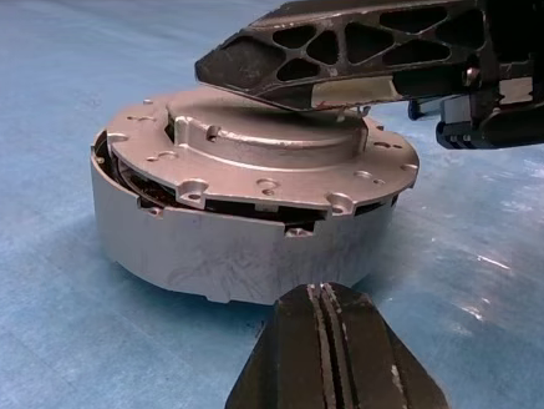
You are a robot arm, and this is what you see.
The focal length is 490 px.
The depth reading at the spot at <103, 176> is 13.2 cm.
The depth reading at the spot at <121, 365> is 12.6 cm.
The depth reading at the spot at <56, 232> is 17.7 cm.
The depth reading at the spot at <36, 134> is 25.4 cm.
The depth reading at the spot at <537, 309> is 17.4 cm.
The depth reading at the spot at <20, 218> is 18.3 cm.
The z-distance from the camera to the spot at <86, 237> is 17.6 cm.
